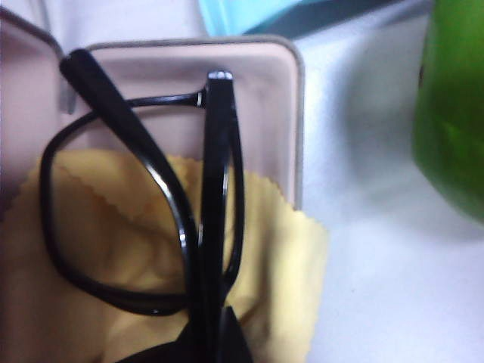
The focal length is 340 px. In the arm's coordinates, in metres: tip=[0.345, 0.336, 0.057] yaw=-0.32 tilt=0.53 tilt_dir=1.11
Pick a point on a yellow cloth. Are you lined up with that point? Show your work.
Yellow cloth: pixel (295, 265)
Where the gripper would land: (214, 314)
Gap right in the image ≈ 0.025 m
Gap up in the image ≈ 0.010 m
Image right, in the arm's axes = (cos(yaw), sin(yaw)) = (cos(-0.32), sin(-0.32)) = (0.949, -0.315)
Image up, in the arm's axes = (-sin(yaw), cos(yaw)) = (0.315, 0.949)
Move = gap right × image right + gap up × image up = 0.025 × (0.949, -0.315) + 0.010 × (0.315, 0.949) = (0.027, 0.002) m
New position = tip + move = (0.345, 0.336) + (0.027, 0.002) = (0.372, 0.338) m
Length of the move = √(0.027² + 0.002²) = 0.027 m
Lined up (within 0.02 m)? 0.027 ≥ 0.02, so no
